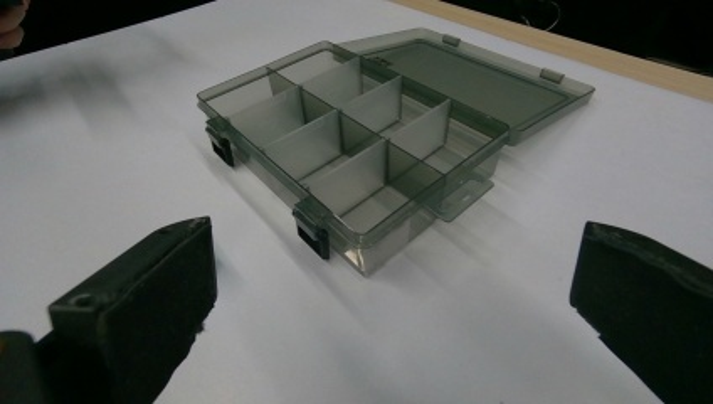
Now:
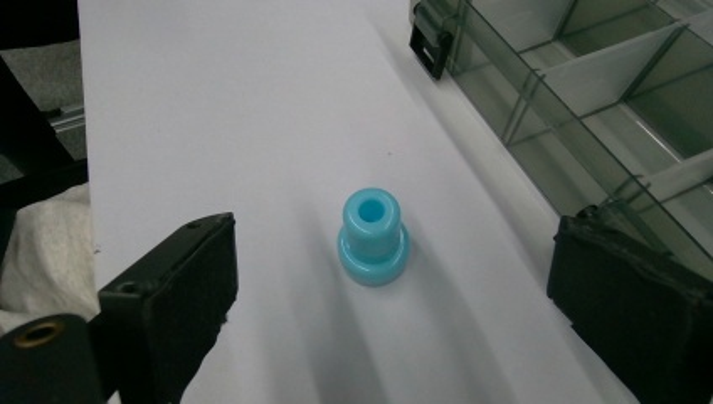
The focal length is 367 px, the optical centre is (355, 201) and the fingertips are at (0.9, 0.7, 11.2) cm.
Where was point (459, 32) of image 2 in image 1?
[231, 138]
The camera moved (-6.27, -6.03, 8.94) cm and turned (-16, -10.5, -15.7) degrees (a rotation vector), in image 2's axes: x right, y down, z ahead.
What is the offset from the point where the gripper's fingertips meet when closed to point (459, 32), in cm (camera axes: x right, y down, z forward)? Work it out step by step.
In image 1: (231, 138)
Lens distortion: small
Corrected for the turn = (231, 138) rotated by (16, 10.5, 15.7) degrees = (330, 5)
Shift in x = 330 - 459 = -129 px
Pixels from centre = 330 - 355 = -25 px
Depth = (focal length * move right - pixels from centre * move ahead) / shift = (367 * (-6.27) - (-25) * 8.94) / (-129) = (-2301.09 - (-223.5)) / (-129) = -2077.59 / (-129) = 16.1 cm
Right of the camera = (x - centre x) * depth / focal length = (459 - 355) * 16.1 / 367 = 4.6 cm
Down from the camera = (y - centre y) * depth / focal length = (32 - 201) * 16.1 / 367 = -7.4 cm
Offset = (right, down, depth) - fingertips = (4.6, -7.4, 16.1) - (0.9, 0.7, 11.2) = (3.7, -8.1, 4.9) cm
Between the fingers? no
